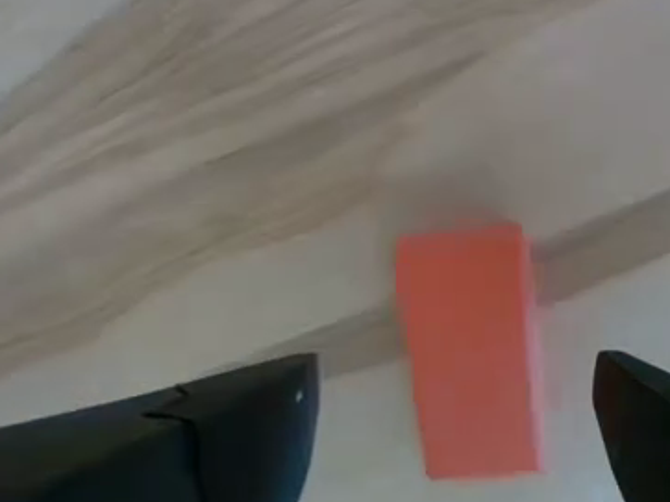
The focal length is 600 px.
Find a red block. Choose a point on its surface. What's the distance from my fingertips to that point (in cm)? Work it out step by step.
Where the fingertips would meet: at (457, 382), depth ≈ 11.0 cm
Red block: at (469, 349), depth ≈ 14.0 cm
Forward = object depth - fingertip depth = 14.0 - 11.0 = 3.0 cm
Right of the fingertips ≈ 0.5 cm
Down from the fingertips ≈ -0.2 cm
Straight-line distance = sqrt(forward^2 + right^2 + down^2) = sqrt(3.0^2 + 0.5^2 + (-0.2)^2) = 3.0 cm
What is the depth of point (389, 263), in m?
0.15
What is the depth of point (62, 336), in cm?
16.2
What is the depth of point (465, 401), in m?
0.14
